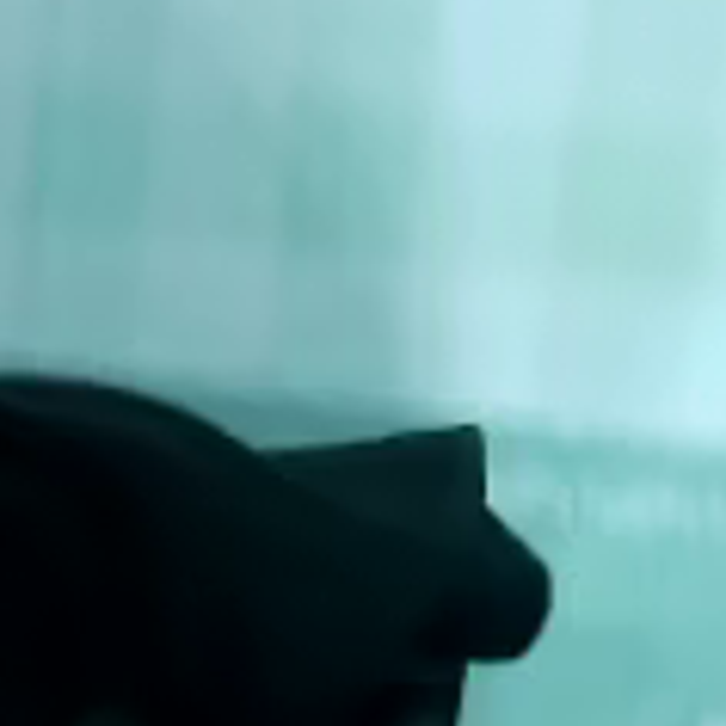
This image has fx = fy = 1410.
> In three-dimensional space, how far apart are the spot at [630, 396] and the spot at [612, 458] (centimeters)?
1.8 cm
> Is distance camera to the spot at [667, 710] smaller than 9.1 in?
no
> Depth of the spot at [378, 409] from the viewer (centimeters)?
41.4 cm
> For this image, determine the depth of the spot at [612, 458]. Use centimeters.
40.8 cm
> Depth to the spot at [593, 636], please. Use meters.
0.412 m
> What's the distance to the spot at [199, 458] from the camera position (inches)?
16.2 in
